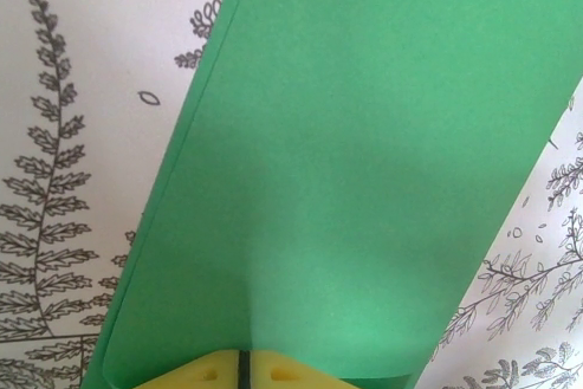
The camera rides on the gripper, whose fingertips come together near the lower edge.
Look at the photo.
(1) Which gripper-frame move puts the fingers right at the green sheet at 392,67 (millimetres)?
Solution: right by 27 mm; up by 57 mm; forward by 18 mm
